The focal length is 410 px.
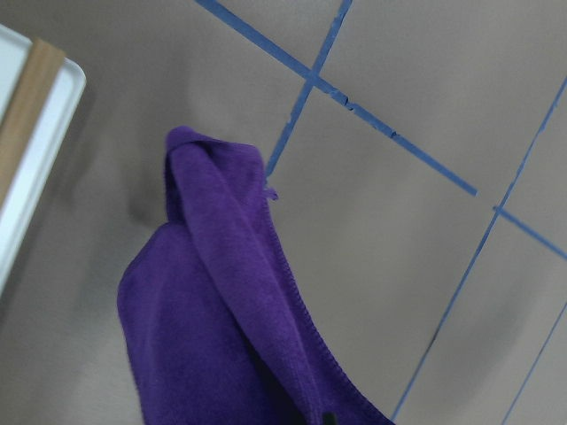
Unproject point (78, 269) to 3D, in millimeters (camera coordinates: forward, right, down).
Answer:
(335, -167, 45)

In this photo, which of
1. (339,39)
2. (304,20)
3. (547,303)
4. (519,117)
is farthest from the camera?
(547,303)

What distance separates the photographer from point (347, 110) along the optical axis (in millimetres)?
422

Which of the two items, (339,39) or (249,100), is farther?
(339,39)

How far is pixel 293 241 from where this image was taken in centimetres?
43.9

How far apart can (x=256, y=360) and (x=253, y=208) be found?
0.329 ft

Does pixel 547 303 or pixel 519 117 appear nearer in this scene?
pixel 519 117

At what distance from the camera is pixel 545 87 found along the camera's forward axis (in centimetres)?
58.4

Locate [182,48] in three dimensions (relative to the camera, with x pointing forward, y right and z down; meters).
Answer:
(0.323, -0.080, -0.131)

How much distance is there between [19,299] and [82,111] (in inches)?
6.10

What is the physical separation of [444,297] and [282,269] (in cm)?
46.5

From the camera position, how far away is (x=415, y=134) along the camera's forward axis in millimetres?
482

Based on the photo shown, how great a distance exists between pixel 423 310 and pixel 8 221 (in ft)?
1.711

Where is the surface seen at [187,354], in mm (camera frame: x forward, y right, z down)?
(192, -45, 65)

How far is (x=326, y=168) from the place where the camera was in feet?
1.417

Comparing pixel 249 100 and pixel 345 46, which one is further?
pixel 345 46

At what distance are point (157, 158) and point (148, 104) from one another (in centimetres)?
4.3

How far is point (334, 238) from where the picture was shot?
0.468 meters

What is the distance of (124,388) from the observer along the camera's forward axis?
387mm

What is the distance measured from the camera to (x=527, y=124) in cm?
59.0

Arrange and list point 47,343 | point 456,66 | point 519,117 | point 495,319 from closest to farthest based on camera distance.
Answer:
point 47,343 → point 456,66 → point 519,117 → point 495,319

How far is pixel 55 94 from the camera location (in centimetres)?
28.7

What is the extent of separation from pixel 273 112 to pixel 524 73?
38.5 cm
